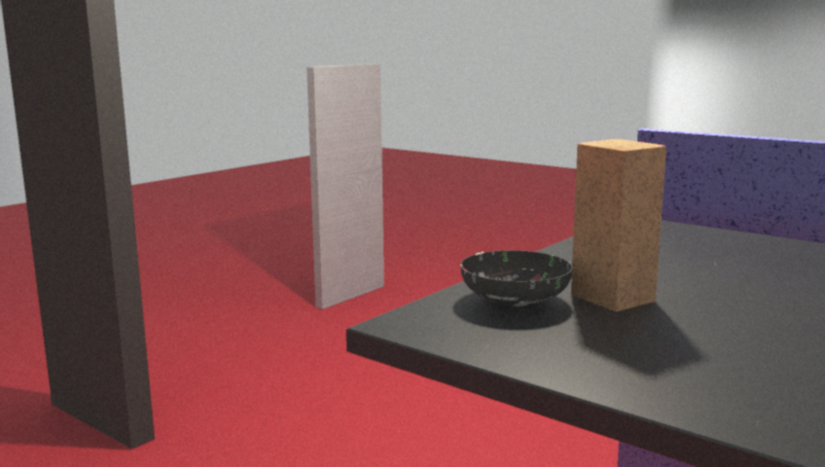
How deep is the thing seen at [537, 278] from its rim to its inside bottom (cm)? 4 centimetres
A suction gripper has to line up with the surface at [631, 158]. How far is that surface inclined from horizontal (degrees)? 90°
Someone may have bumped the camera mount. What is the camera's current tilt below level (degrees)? 14°
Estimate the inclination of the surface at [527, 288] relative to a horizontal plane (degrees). 81°
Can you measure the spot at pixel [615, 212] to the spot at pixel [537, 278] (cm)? 15 centimetres
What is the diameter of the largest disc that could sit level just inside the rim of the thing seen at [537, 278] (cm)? 13 centimetres
